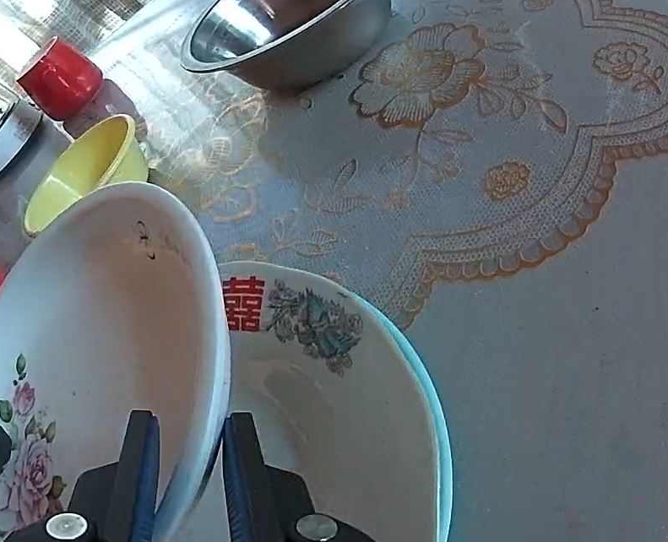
the yellow bowl vs pixel (12, 376) nearer: Pixel (12, 376)
farther item, pixel (350, 229) vs pixel (540, 196): Pixel (350, 229)
steel bowl position in the image: (294, 10)
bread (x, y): Not visible
pixel (203, 155) z-depth: 346 mm
